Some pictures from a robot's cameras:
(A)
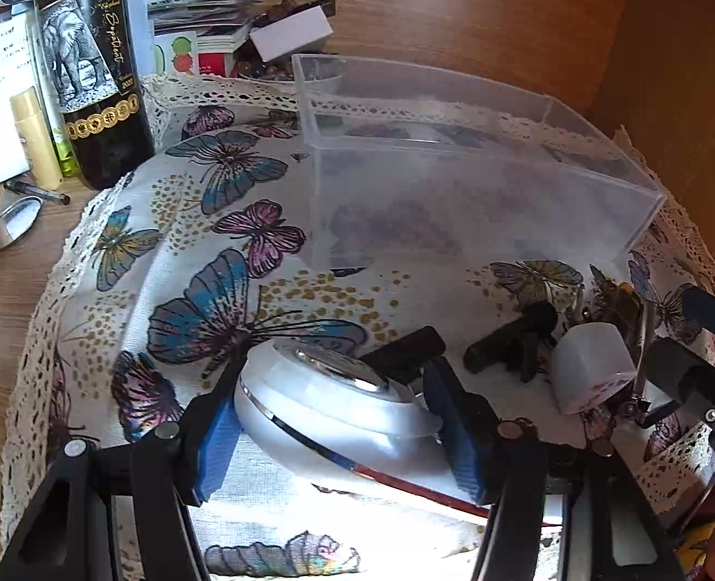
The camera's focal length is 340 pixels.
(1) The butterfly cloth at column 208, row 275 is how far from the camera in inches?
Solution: The camera is 6.1 inches from the butterfly cloth at column 208, row 275.
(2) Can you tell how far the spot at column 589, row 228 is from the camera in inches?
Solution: The camera is 7.4 inches from the spot at column 589, row 228.
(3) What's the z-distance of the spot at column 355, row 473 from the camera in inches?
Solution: Around 3.1 inches.
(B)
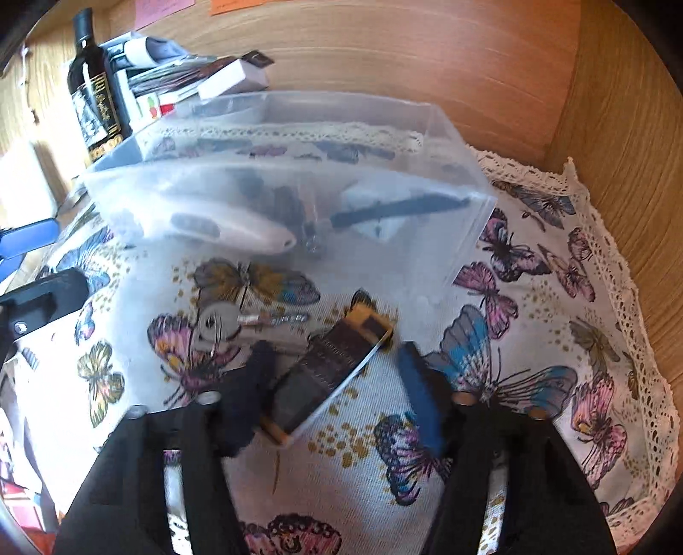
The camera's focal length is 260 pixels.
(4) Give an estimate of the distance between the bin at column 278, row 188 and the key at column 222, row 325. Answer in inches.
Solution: About 3.0 inches, straight-line.
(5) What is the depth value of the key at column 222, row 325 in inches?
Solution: Estimated at 5.1 inches.
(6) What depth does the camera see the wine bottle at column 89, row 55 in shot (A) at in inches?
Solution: 4.8 inches from the camera.
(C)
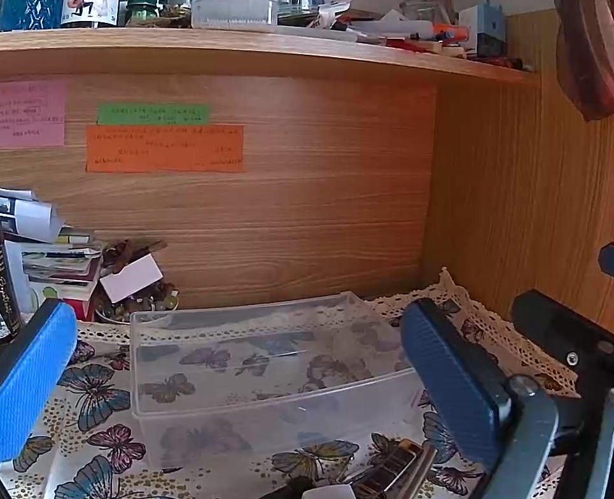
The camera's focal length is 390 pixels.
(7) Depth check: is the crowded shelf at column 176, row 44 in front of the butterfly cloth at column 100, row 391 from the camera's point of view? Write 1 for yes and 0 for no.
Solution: 1
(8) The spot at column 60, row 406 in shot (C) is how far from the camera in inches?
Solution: About 11.9 inches.
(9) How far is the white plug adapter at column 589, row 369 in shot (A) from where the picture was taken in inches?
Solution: 4.5 inches from the camera.
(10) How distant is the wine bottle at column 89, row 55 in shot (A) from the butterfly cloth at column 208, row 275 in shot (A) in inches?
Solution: Around 6.9 inches.
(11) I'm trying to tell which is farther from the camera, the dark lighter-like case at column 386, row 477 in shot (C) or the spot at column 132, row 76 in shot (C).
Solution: The farther one is the spot at column 132, row 76 in shot (C).
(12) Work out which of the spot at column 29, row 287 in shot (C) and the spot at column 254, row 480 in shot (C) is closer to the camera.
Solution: The spot at column 254, row 480 in shot (C) is closest.
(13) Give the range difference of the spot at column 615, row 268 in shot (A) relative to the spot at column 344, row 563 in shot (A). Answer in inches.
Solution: Estimated 5.0 inches.
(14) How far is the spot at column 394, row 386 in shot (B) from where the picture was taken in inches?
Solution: About 4.5 inches from the camera.
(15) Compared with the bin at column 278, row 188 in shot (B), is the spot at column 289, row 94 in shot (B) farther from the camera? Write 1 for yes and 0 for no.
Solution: 1
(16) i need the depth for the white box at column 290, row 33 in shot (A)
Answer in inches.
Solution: Somewhere near 9.3 inches.
